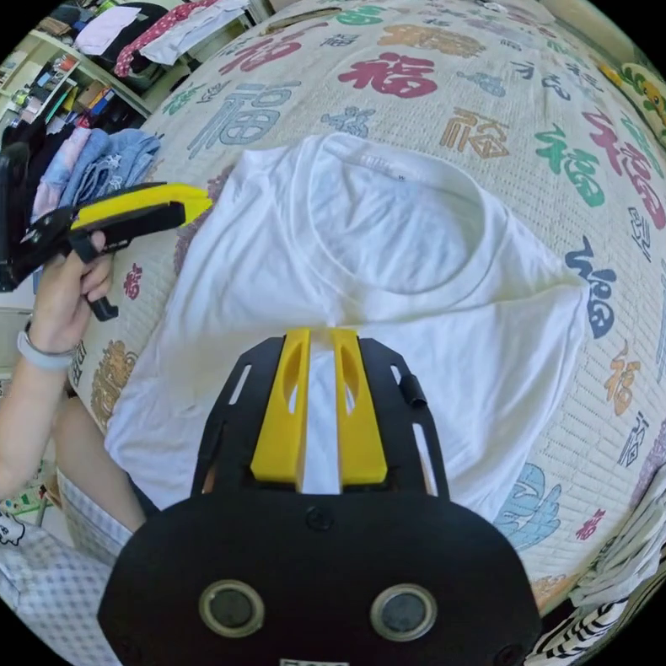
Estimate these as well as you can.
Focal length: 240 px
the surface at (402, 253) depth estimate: 6.8 in
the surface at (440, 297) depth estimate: 6.5 in
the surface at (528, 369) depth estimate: 5.8 in
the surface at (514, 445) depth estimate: 5.8 in
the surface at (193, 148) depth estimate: 9.2 in
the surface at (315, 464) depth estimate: 7.1 in
